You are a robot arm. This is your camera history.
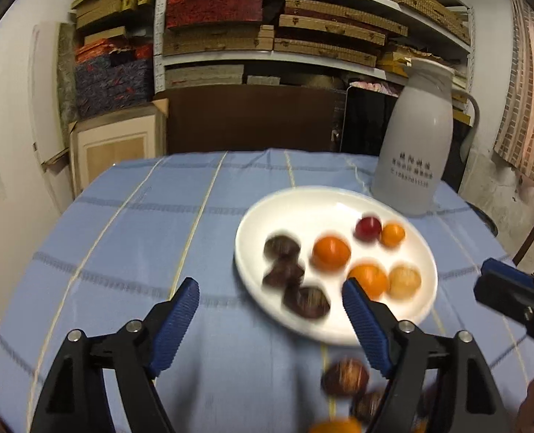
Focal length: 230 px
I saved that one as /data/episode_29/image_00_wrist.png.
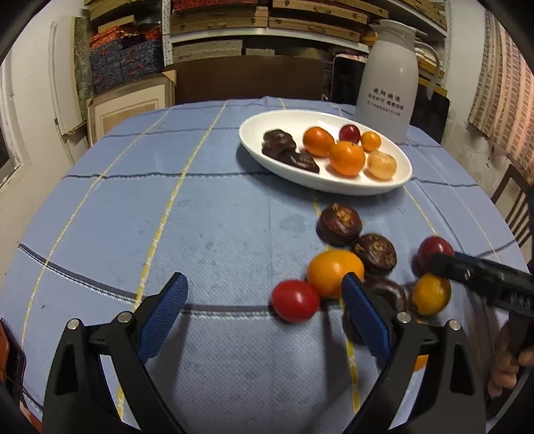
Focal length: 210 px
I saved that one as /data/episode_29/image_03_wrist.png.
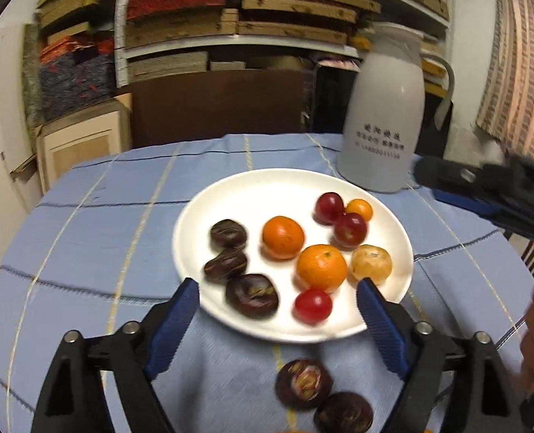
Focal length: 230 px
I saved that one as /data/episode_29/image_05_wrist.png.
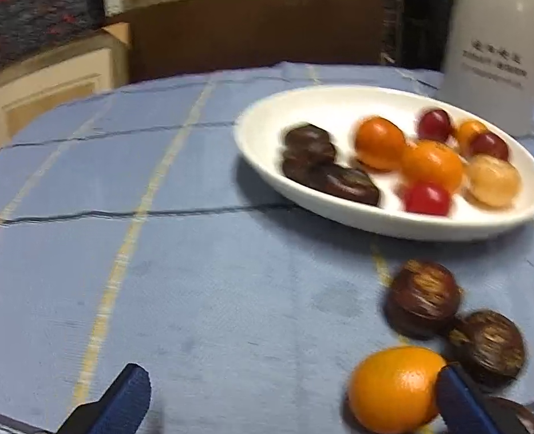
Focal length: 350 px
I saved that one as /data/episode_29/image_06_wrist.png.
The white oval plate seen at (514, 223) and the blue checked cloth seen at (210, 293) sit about 181 millimetres from each other.
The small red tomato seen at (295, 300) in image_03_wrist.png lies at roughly 116 millimetres from the camera.
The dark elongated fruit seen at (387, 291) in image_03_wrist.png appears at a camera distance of 111 millimetres.
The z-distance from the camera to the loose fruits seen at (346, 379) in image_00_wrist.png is 139 millimetres.
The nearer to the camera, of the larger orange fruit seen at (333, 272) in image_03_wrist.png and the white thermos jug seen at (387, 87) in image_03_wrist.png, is the larger orange fruit.
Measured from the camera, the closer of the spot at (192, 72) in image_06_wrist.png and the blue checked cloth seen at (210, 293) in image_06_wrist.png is the blue checked cloth seen at (210, 293) in image_06_wrist.png.
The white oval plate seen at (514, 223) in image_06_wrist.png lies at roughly 170 millimetres from the camera.
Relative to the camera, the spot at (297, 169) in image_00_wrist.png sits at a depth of 490 millimetres.
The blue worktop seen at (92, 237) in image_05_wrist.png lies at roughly 255 millimetres from the camera.
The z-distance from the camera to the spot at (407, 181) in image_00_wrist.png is 345 millimetres.
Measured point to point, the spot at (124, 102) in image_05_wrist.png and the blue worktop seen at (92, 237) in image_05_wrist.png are 882 millimetres apart.
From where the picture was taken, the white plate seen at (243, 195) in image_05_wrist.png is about 310 millimetres away.
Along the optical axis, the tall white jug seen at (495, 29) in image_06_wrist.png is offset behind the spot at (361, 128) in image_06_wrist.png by 54 millimetres.
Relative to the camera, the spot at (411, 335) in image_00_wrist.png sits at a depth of 61 millimetres.
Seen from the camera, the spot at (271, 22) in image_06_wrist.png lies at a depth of 1002 millimetres.
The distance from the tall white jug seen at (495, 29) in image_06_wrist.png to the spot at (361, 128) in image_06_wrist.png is 258 millimetres.
